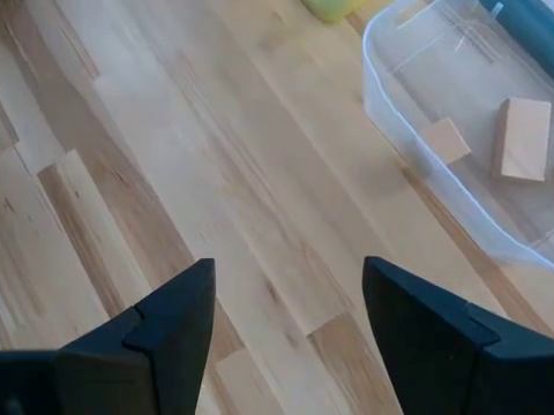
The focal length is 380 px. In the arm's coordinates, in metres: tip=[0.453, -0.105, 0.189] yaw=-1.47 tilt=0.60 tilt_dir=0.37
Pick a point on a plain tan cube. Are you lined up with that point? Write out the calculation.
Plain tan cube: pixel (521, 145)
Spot straight below the gripper: (314, 282)
Gap right in the image ≈ 0.156 m
Gap up in the image ≈ 0.098 m
Image right, in the arm's axes = (cos(yaw), sin(yaw)) = (cos(-1.47), sin(-1.47)) = (0.101, -0.995)
Image up, in the arm's axes = (-sin(yaw), cos(yaw)) = (0.995, 0.101)
Move = gap right × image right + gap up × image up = 0.156 × (0.101, -0.995) + 0.098 × (0.995, 0.101) = (0.113, -0.145) m
Goal = tip + move = (0.453, -0.105) + (0.113, -0.145) = (0.566, -0.250) m
Length of the move = √(0.113² + (-0.145)²) = 0.184 m
Lined up (within 0.02 m)? 0.184 ≥ 0.02, so no
